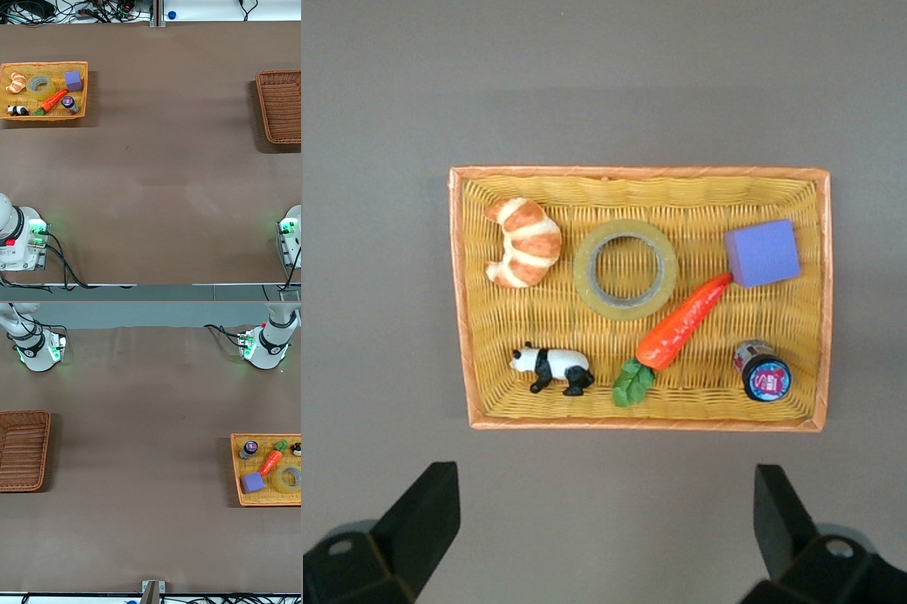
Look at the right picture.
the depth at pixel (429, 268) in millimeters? 610 mm
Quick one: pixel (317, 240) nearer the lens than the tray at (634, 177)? no
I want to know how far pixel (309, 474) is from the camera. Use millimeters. 657 mm
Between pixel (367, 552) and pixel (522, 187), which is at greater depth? pixel (522, 187)
